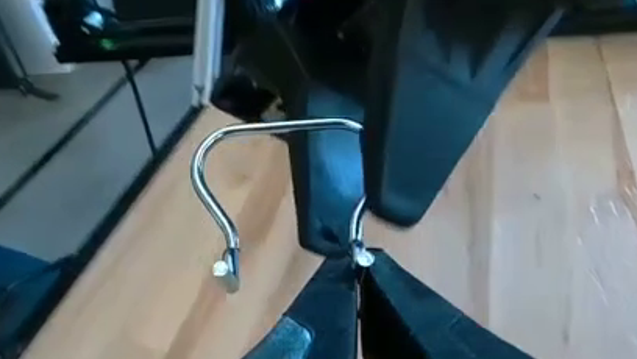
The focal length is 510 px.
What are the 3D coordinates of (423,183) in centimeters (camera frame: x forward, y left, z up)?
(10.9, -2.3, -0.1)

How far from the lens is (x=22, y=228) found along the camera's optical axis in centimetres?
171.2

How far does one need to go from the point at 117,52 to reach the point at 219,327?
0.483 m

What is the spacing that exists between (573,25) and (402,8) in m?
0.440

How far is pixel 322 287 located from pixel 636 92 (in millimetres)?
409

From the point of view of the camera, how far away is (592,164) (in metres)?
0.347

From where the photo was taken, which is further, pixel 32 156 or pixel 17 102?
pixel 17 102

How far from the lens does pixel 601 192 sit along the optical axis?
325 millimetres

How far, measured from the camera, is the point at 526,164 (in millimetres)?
359

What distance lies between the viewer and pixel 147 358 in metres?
0.292

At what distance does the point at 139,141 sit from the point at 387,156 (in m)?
2.053

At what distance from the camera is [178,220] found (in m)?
0.381

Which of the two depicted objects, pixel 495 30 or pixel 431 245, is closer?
pixel 495 30

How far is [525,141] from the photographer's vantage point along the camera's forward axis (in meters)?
0.378

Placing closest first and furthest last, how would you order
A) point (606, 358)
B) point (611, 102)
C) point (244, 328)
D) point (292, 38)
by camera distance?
point (292, 38)
point (606, 358)
point (244, 328)
point (611, 102)

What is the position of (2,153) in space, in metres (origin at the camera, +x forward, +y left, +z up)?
(2.140, 1.362, 0.111)

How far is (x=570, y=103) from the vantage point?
1.321 feet
